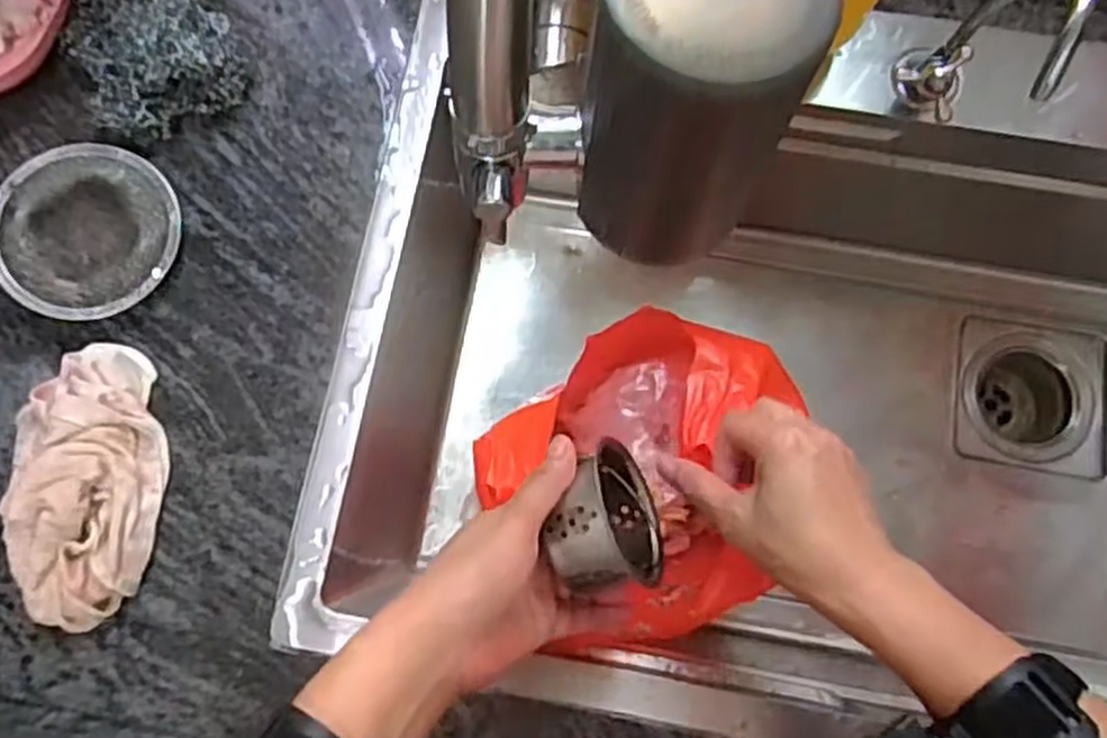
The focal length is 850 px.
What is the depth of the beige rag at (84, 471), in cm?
48.4
